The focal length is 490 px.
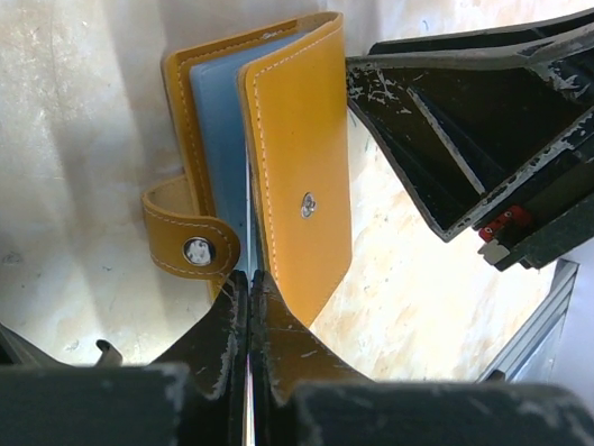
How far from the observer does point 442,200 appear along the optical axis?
181mm

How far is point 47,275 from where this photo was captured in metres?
0.14

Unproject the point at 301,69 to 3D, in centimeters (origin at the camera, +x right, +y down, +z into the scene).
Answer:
(0.1, -4.6, 14.5)

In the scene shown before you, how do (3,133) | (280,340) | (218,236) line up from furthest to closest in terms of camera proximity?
(218,236), (3,133), (280,340)

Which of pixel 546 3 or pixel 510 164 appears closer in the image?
pixel 510 164

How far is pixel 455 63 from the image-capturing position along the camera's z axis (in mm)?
157

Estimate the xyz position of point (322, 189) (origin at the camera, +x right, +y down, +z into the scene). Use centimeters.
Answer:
(0.9, -1.2, 17.5)

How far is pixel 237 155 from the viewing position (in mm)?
155

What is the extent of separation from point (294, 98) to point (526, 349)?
56.8 cm

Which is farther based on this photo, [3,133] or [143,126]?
[143,126]

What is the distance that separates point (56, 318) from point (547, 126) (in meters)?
0.16

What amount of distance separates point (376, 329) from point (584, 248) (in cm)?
47.5

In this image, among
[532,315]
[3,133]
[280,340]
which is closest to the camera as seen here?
[280,340]

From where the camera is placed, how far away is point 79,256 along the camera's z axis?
0.14 meters

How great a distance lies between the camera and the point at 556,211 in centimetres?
15.7

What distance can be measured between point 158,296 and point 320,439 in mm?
151

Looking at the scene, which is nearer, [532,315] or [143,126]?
[143,126]

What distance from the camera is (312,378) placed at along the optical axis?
0.08m

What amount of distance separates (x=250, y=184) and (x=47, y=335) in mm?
80

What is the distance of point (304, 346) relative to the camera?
0.299ft

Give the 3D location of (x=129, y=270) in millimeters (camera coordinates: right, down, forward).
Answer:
(-57, 16, 160)

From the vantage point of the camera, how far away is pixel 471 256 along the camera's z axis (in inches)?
15.12

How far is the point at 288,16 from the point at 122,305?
4.70 inches
